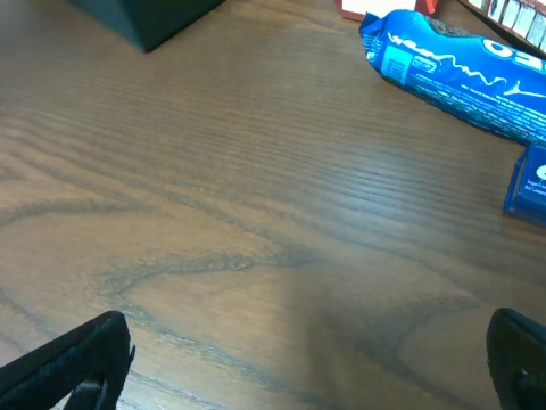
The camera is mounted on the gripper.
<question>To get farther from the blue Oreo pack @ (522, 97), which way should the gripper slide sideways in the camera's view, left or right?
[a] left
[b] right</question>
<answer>a</answer>
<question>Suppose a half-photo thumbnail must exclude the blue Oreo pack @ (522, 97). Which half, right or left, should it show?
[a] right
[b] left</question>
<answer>b</answer>
